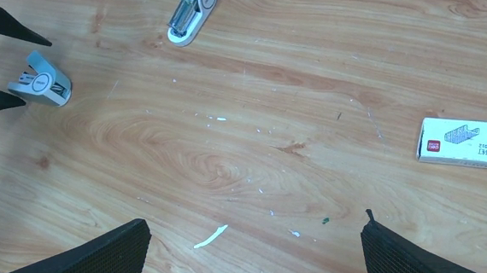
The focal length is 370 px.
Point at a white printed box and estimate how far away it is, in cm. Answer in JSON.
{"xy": [464, 142], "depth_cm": 25.7}
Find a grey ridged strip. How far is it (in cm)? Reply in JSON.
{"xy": [185, 13], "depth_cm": 35.8}
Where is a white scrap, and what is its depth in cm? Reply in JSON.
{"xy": [212, 238], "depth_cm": 30.6}
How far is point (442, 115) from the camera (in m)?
0.28
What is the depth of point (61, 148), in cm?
37.7
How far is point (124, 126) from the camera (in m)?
0.36
